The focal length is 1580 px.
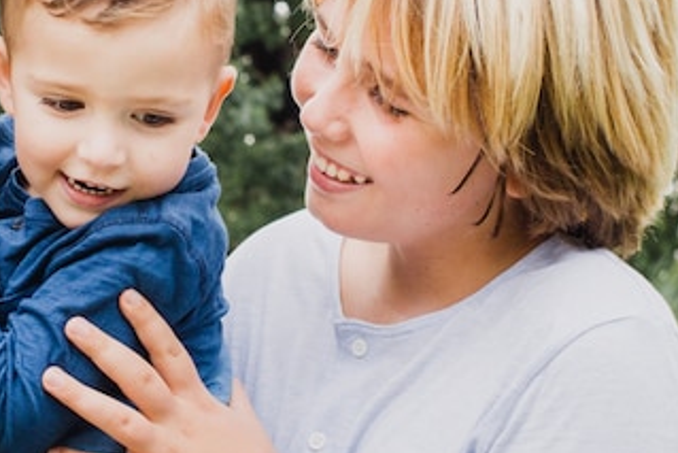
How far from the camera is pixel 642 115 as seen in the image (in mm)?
1988

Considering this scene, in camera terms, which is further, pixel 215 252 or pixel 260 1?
pixel 260 1

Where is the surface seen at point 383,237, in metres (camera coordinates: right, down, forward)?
(0.06, 0.01, 2.03)

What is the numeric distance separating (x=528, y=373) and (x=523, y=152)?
0.28 meters

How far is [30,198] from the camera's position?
2.03 metres

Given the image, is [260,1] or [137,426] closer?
[137,426]

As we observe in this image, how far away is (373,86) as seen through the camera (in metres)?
1.97

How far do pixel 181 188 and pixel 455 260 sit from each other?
38 cm

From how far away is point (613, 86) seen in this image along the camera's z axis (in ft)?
6.38

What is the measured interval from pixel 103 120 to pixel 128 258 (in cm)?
18

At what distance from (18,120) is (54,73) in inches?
3.7

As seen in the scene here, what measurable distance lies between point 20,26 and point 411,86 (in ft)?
1.66

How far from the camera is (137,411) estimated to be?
6.49 ft

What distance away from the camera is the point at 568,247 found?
2069 millimetres

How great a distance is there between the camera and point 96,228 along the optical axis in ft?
6.45

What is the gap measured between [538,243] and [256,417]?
442 millimetres

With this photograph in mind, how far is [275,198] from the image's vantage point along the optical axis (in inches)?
475

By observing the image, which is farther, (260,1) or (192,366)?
(260,1)

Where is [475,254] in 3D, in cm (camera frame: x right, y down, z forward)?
(18, 4, 212)

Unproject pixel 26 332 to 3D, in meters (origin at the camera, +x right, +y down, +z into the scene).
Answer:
(-0.38, 0.13, 1.91)

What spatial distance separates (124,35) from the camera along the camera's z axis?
194cm
